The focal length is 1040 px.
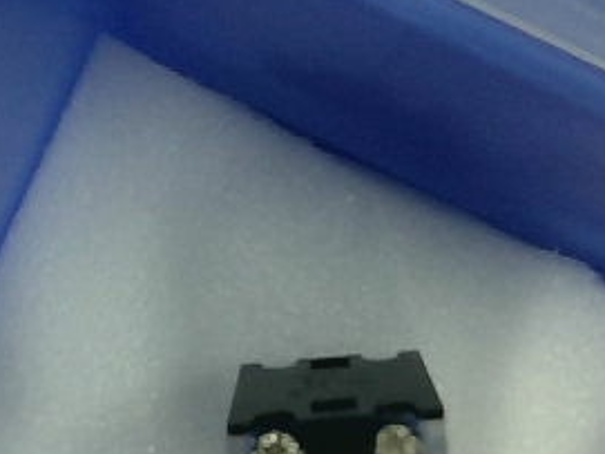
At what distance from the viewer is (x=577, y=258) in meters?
0.172

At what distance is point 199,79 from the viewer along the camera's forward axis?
0.167 metres

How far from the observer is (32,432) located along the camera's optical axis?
0.174 m

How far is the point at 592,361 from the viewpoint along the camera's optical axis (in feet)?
0.572

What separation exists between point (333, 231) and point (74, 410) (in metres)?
0.053

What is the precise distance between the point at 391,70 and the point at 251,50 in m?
0.022

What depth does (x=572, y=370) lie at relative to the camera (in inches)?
6.87

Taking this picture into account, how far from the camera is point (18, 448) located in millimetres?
174

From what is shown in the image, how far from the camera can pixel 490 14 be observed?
13.0 centimetres

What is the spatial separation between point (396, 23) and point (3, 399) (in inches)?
3.62

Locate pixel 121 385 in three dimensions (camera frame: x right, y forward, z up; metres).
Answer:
(-0.030, 0.173, -0.027)

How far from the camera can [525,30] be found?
0.130m

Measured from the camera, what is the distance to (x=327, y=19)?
13.8 centimetres

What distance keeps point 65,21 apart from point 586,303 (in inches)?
3.71

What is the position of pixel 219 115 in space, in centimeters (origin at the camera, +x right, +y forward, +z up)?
(-1.3, 16.8, 1.8)

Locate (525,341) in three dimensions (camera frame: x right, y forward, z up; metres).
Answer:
(0.037, 0.174, -0.019)

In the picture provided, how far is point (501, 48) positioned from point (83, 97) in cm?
6.9

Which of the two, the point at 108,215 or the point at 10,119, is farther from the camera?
the point at 108,215

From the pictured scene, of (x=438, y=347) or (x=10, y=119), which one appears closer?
(x=10, y=119)

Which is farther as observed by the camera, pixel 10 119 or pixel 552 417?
pixel 552 417
